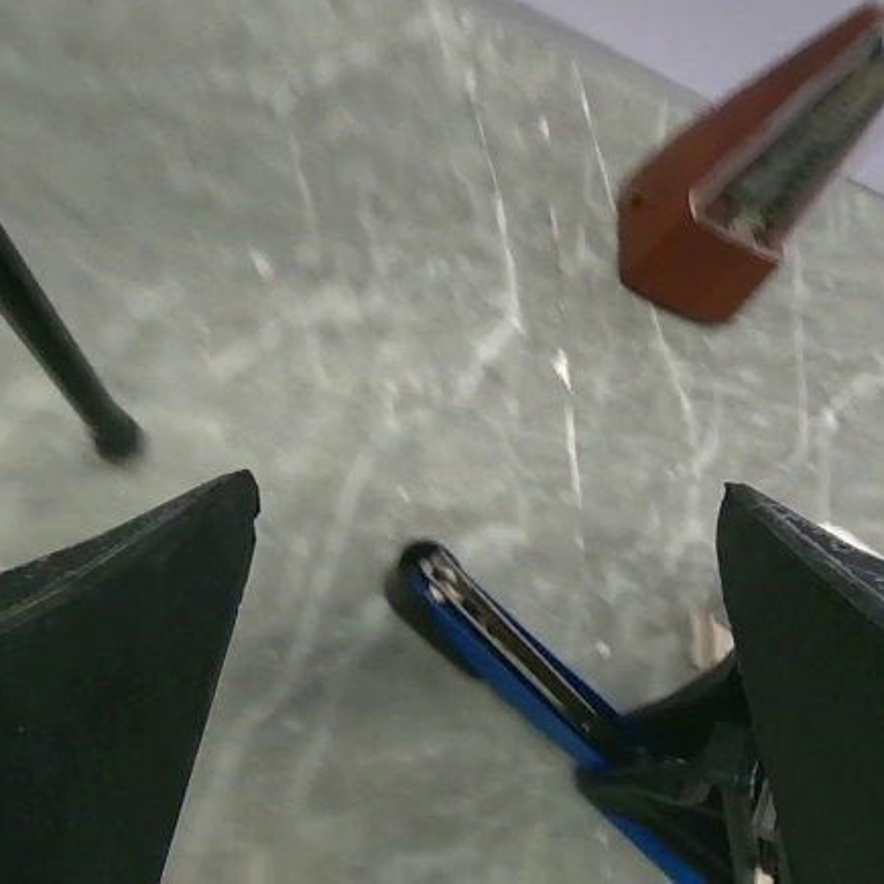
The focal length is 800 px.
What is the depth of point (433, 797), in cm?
33.0
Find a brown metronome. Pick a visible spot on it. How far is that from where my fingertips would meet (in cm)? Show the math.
Where the fingertips would meet: pixel (483, 496), depth: about 14.9 cm
Brown metronome: pixel (710, 212), depth: about 48.9 cm
Ahead = object depth - fingertip depth = 48.9 - 14.9 = 34.0 cm
Right of the fingertips: about 12.6 cm
Down from the fingertips: about -13.4 cm
Total distance = sqrt(ahead^2 + right^2 + down^2) = sqrt(34.0^2 + 12.6^2 + (-13.4)^2) = 38.7 cm
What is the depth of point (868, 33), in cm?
41.2
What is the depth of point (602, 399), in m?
0.475
